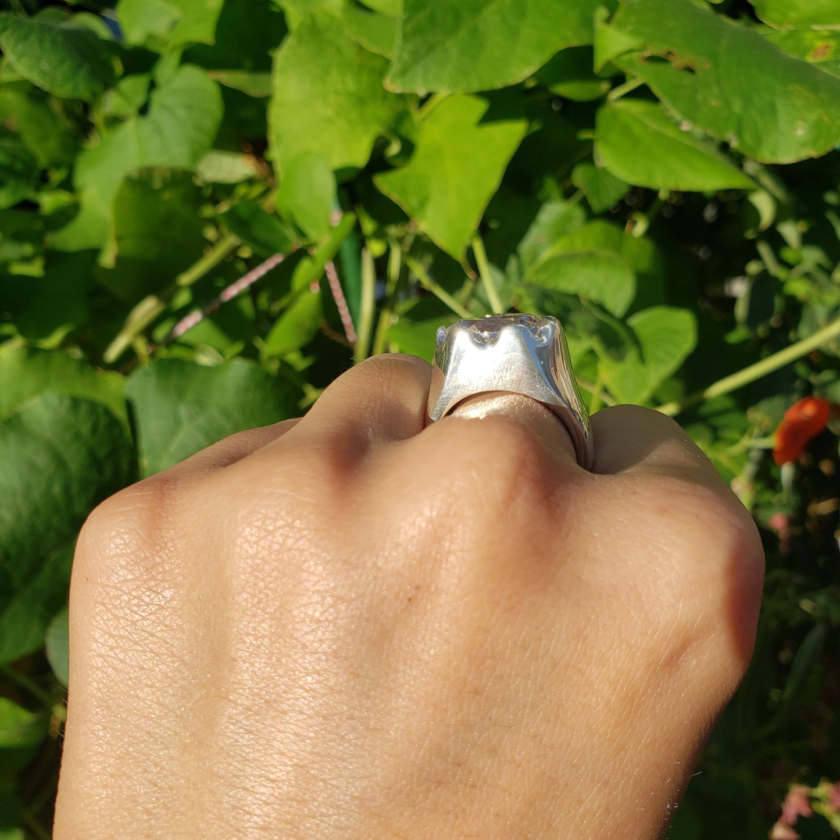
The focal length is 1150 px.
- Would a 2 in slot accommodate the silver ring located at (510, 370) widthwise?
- Yes.
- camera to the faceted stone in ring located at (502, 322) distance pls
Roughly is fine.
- 6 in.
